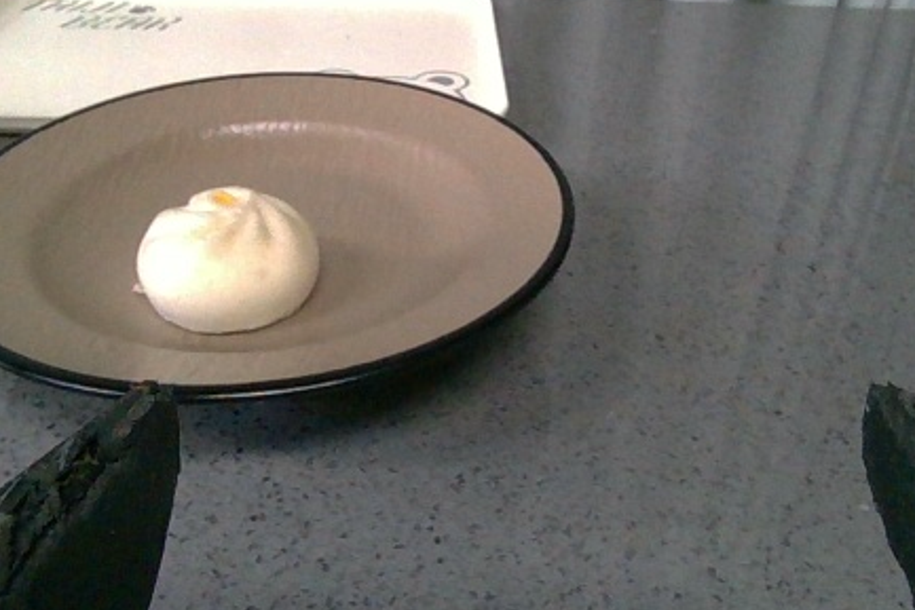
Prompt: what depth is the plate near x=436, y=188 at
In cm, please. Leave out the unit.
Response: 34.5

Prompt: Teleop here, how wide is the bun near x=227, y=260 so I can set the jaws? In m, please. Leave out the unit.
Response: 0.059

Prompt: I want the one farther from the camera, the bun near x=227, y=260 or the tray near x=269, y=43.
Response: tray

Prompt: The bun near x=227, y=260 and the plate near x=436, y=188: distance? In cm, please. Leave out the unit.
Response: 11.0

